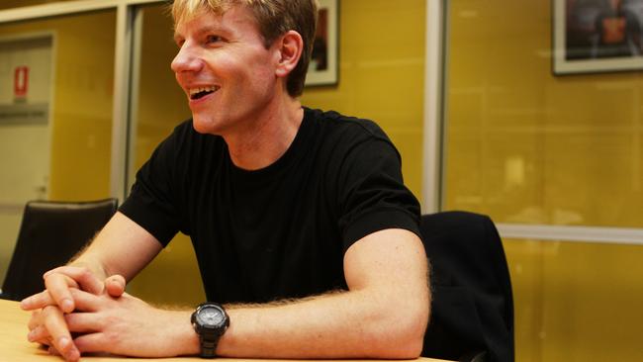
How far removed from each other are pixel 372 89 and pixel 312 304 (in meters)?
2.46

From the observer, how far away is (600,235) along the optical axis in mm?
3041

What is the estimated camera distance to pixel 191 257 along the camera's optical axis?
3912 millimetres

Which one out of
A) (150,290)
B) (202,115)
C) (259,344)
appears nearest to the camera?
(259,344)

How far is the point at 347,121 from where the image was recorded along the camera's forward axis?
1727 mm

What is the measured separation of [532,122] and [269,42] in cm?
190

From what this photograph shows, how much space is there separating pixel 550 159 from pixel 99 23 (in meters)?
2.77

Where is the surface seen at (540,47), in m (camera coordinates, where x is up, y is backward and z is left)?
(0.59, -3.24, -0.97)

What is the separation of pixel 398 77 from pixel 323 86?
0.40 meters

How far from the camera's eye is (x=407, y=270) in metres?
1.29

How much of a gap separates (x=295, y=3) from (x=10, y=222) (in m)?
3.62

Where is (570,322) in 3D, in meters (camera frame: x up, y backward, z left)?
(-0.61, -3.14, -1.07)

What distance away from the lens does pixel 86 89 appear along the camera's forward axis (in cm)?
451

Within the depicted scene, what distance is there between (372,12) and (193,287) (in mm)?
1754

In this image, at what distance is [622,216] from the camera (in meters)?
3.07

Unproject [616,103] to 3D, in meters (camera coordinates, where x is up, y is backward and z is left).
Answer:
(0.33, -3.09, -1.25)

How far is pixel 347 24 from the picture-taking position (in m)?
3.67

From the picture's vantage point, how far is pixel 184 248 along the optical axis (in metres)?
4.00

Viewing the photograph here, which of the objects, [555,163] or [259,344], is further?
[555,163]

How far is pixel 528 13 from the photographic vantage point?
129 inches

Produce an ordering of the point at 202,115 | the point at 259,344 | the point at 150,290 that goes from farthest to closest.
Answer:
the point at 150,290 > the point at 202,115 > the point at 259,344

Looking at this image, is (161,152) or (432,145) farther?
(432,145)

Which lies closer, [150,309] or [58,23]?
[150,309]
